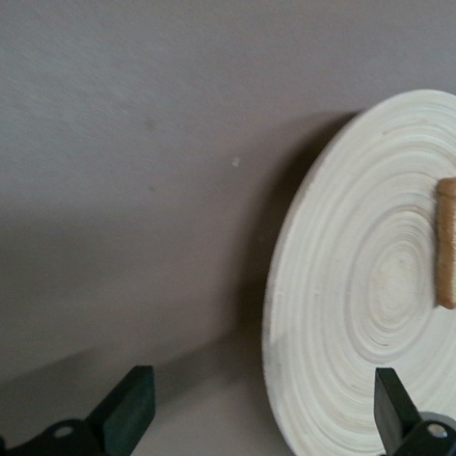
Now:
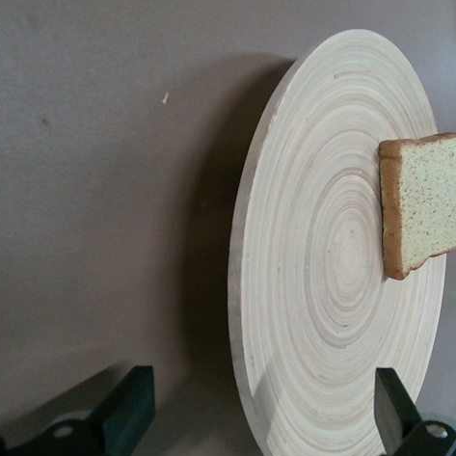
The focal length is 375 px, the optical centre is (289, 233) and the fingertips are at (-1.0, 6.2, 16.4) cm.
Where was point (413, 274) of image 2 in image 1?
out of view
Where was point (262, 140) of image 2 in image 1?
[307, 189]
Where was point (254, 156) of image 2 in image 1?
[297, 204]
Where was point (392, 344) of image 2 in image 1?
[437, 367]
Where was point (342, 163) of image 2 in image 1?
[394, 201]
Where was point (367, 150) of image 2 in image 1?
[424, 188]
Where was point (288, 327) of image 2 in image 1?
[322, 342]
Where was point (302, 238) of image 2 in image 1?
[344, 269]
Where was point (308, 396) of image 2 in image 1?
[336, 401]
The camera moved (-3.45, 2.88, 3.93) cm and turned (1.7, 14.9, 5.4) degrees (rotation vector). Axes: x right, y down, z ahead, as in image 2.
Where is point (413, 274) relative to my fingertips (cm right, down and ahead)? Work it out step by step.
In image 1: out of view, so can't triangulate
Estimated depth ~ 35.3 cm
Right of the camera = (x - centre x) * depth / focal length = (413 - 289) * 35.3 / 375 = 11.7 cm
Down from the camera = (y - centre y) * depth / focal length = (274 - 233) * 35.3 / 375 = 3.9 cm
Offset = (right, down, depth) - fingertips = (11.7, 3.9, 35.3) - (-1.0, 6.2, 16.4) = (12.7, -2.3, 18.9) cm
Would the fingertips close on that exact spot? no
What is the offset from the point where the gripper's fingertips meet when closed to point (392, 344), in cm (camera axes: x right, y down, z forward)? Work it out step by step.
In image 1: (437, 367)
Lens distortion: small
With the camera's turn undone = (437, 367) rotated by (-1.7, -14.9, -5.4) degrees = (345, 361)
Shift in x = 345 - 392 = -47 px
Pixels from centre = 345 - 289 = 56 px
Depth = (focal length * move right - pixels from centre * move ahead) / shift = (375 * (-3.45) - 56 * 3.93) / (-47) = (-1293.75 - 220.08) / (-47) = -1513.83 / (-47) = 32.2 cm
Right of the camera = (x - centre x) * depth / focal length = (392 - 289) * 32.2 / 375 = 8.8 cm
Down from the camera = (y - centre y) * depth / focal length = (344 - 233) * 32.2 / 375 = 9.5 cm
Offset = (right, down, depth) - fingertips = (8.8, 9.5, 32.2) - (-1.0, 6.2, 16.4) = (9.8, 3.3, 15.8) cm
Would the fingertips close on that exact spot? no
